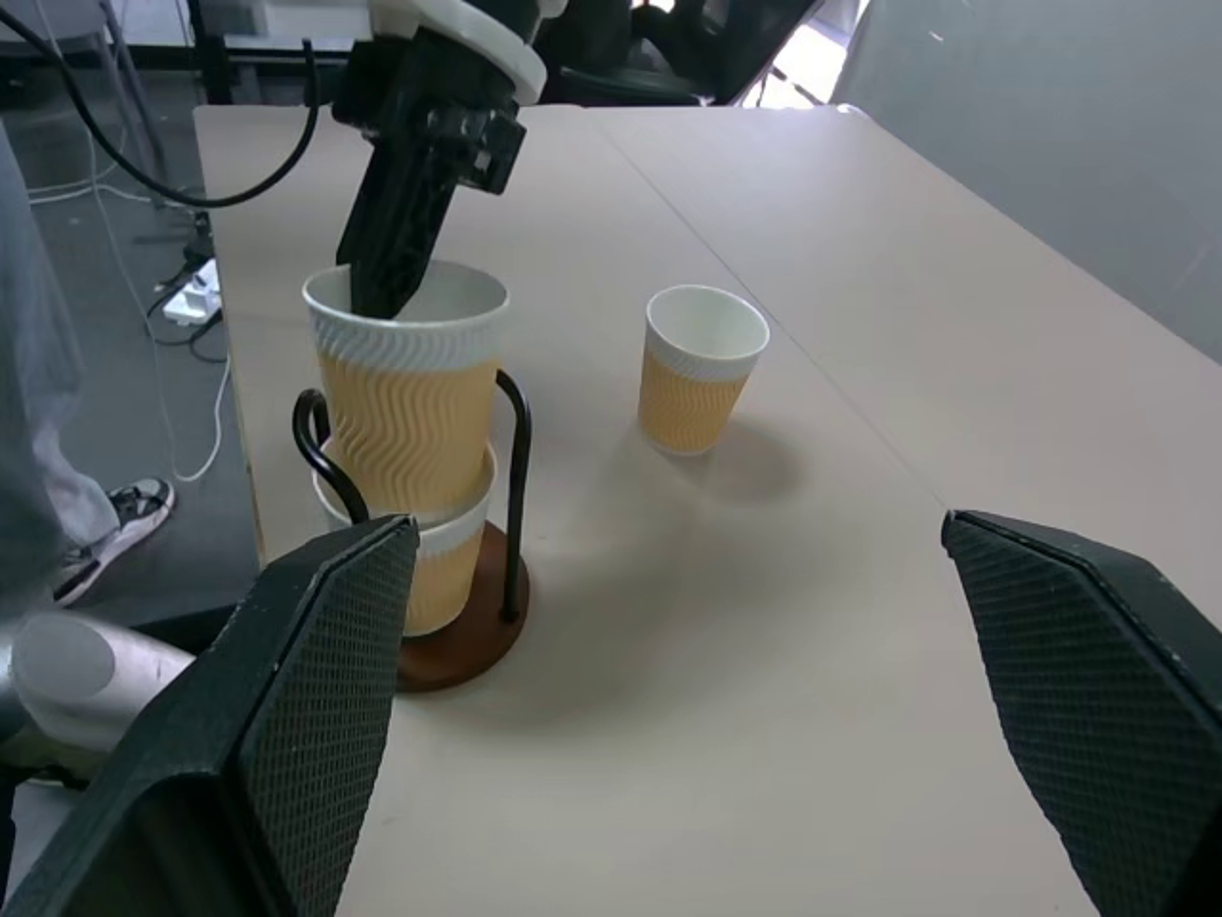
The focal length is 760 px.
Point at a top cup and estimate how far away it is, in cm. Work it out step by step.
Pixel: (409, 381)
Opposite edges: (327, 396), (493, 390)
Apparent size = √((493 − 327)² + (396 − 390)²) = 166 px
Actual size ≈ 5.9 cm
Depth = focal length × actual size ÷ apparent size = 760 × 5.9 ÷ 166 = 27.0 cm
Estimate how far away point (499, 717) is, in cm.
33.4
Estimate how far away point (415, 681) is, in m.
0.333
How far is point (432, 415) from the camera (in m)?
0.269
